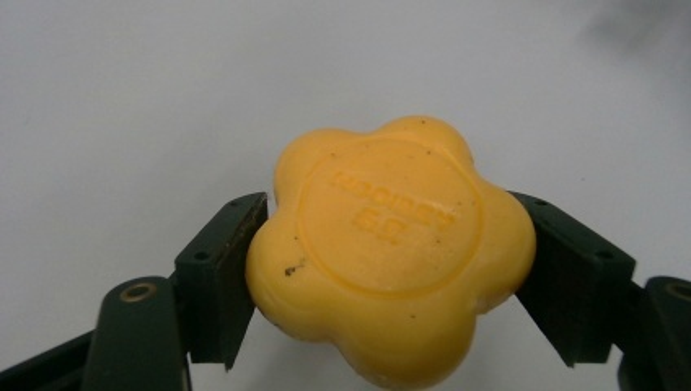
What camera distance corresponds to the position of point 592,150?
0.510ft

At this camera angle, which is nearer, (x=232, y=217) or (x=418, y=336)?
(x=418, y=336)

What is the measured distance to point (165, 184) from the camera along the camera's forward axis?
0.153 metres

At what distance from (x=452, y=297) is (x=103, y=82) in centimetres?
18.9

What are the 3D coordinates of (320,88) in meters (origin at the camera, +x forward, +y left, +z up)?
(0.167, 0.012, 0.051)

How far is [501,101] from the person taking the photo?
164 mm

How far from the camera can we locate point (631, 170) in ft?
0.500

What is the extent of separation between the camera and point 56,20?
183 mm

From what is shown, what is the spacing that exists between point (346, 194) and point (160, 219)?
0.110m

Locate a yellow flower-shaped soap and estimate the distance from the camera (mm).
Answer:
[391,251], 66 mm

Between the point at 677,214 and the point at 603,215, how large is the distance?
3.0 centimetres

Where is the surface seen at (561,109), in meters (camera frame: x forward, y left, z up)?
(0.162, -0.099, 0.040)

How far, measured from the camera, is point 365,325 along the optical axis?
6.2 centimetres

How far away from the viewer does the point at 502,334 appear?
132 mm

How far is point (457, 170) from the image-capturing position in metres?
0.075

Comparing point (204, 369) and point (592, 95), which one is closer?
point (204, 369)

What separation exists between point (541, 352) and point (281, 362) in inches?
3.80
